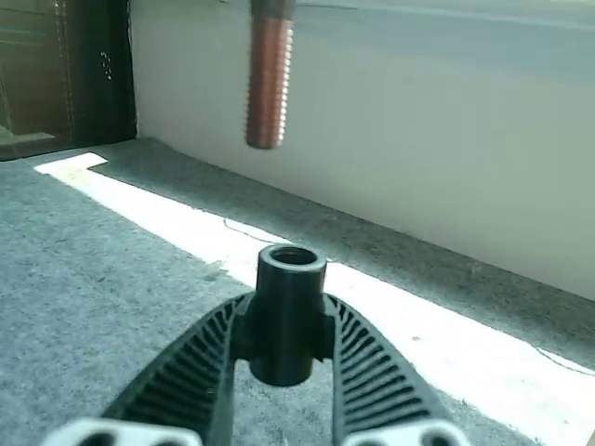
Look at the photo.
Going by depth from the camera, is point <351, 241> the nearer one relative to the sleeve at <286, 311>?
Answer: No.
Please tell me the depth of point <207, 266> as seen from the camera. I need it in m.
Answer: 0.410
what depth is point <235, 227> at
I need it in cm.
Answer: 48.9
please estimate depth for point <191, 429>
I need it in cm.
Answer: 7.7
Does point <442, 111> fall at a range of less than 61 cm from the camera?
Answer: Yes.
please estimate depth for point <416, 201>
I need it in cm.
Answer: 50.3
